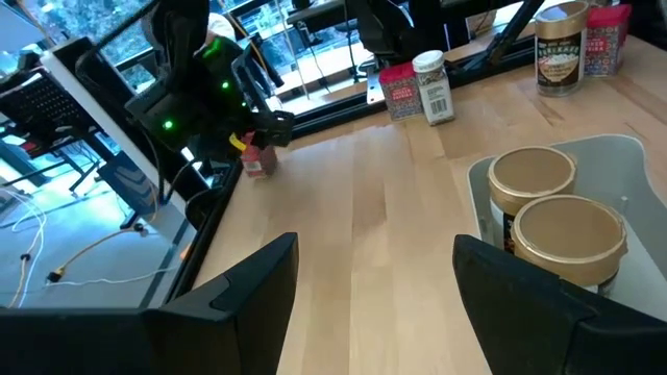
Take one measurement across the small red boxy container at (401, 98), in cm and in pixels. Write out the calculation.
Real span ≈ 9.1 cm
Opposite edges: (394, 66), (408, 117)
Apparent span = √((408 − 394)² + (117 − 66)²) = 53 px
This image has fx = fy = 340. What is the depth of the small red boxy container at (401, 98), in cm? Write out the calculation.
Distance = focal length × real span ÷ apparent span = 340 × 9.1 ÷ 53 = 58.4 cm
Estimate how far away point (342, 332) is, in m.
0.337
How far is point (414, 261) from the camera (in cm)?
36.7
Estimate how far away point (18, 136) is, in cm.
201.7
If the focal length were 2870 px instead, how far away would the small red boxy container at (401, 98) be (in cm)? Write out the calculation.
Distance = focal length × real span ÷ apparent span = 2870 × 9.1 ÷ 53 = 492.8 cm
